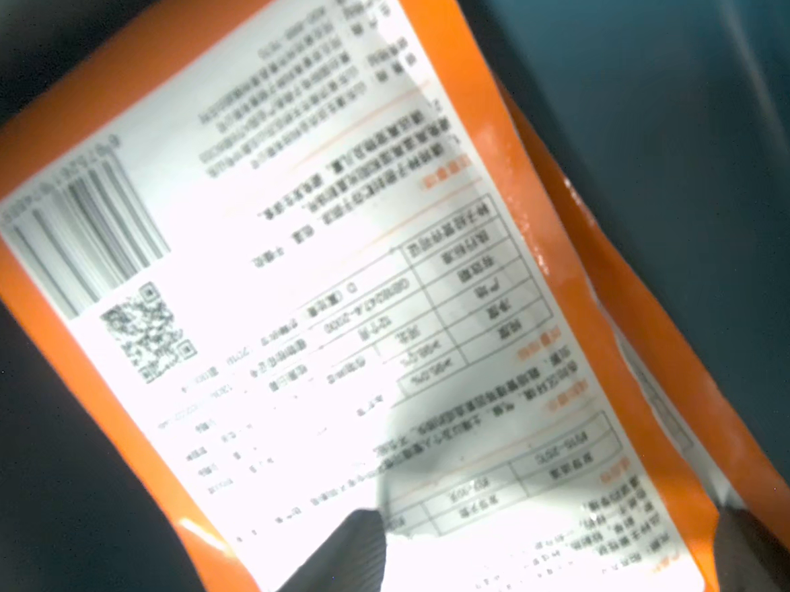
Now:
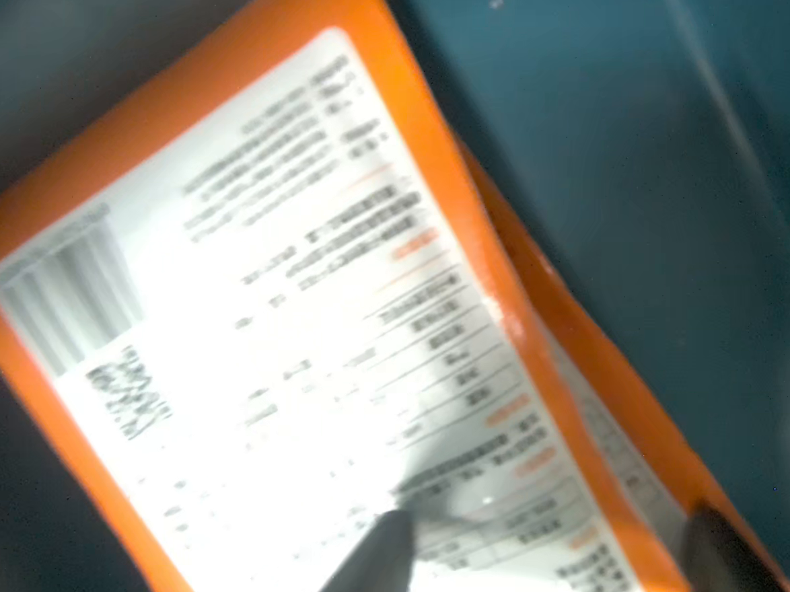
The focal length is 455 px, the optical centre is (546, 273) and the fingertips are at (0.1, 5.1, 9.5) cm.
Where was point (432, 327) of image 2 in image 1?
[462, 258]
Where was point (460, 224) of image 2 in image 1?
[491, 152]
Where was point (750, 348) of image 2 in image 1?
[766, 322]
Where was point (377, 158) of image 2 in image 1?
[405, 82]
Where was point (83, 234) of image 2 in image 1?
[92, 168]
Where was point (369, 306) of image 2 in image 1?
[397, 238]
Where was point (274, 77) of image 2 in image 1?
out of view
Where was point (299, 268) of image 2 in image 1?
[323, 200]
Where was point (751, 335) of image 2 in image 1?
[768, 309]
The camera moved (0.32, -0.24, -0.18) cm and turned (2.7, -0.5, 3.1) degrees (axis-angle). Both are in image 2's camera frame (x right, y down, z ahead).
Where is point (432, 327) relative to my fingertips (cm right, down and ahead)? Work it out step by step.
In image 1: (462, 258)
Lens distortion: small, but non-square pixels can throw off triangulation
Depth by eye ≈ 8.8 cm
Right of the camera = (x - centre x) × depth / focal length = (432 - 546) × 8.8 / 455 = -2.2 cm
Down from the camera = (y - centre y) × depth / focal length = (327 - 273) × 8.8 / 455 = 1.0 cm
Offset = (right, down, depth) - fingertips = (-2.2, 1.0, 8.8) - (0.1, 5.1, 9.5) = (-2.3, -4.1, -0.7) cm
Between the fingers? no
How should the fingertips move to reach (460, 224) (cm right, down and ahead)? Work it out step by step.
In image 1: (491, 152)
Lens distortion: small, but non-square pixels can throw off triangulation
Depth by eye ≈ 8.7 cm
Right of the camera = (x - centre x) × depth / focal length = (460 - 546) × 8.7 / 455 = -1.6 cm
Down from the camera = (y - centre y) × depth / focal length = (224 - 273) × 8.7 / 455 = -0.9 cm
Offset = (right, down, depth) - fingertips = (-1.6, -0.9, 8.7) - (0.1, 5.1, 9.5) = (-1.7, -6.0, -0.8) cm
Between the fingers? no
